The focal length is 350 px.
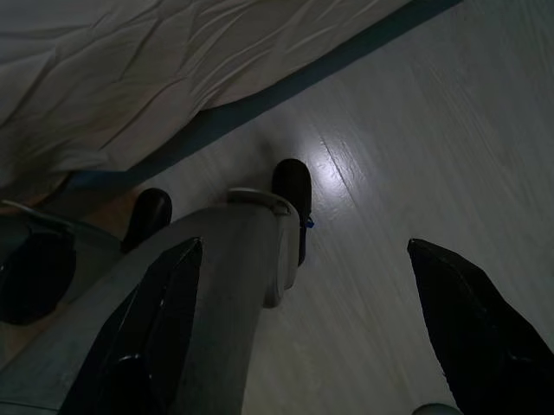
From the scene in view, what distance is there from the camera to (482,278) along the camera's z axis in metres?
0.08

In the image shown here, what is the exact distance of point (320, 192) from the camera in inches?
24.79

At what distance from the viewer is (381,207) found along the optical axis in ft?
2.06

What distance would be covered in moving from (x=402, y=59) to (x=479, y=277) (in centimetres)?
59.6

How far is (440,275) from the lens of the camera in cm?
9.3

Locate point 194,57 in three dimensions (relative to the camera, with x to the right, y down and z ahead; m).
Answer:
(-0.061, -0.108, 0.259)

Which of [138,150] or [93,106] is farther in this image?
[138,150]

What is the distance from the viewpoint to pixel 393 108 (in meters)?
0.61

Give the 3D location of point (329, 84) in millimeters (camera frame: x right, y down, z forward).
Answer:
(91, -210, 615)

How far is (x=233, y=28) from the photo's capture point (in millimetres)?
244

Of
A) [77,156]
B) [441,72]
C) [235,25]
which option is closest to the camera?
[235,25]

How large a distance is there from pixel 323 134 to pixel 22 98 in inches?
18.67

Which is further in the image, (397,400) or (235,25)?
(397,400)

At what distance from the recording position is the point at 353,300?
65.7 cm

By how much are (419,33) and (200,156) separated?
0.43 m

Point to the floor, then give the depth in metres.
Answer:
(415,129), 0.607 metres

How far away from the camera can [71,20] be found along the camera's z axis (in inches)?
7.36

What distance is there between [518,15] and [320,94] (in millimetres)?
338
